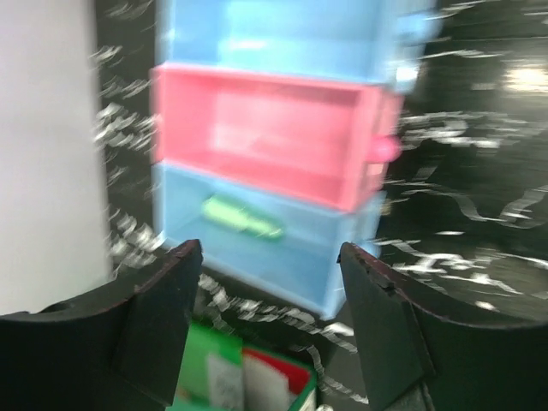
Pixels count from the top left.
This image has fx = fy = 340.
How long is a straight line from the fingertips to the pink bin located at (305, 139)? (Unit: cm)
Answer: 15.4 cm
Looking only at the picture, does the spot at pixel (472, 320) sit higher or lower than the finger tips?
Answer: lower
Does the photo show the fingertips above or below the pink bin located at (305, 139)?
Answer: below
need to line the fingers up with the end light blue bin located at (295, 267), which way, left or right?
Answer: right
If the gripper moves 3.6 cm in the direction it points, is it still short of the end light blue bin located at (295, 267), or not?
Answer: yes
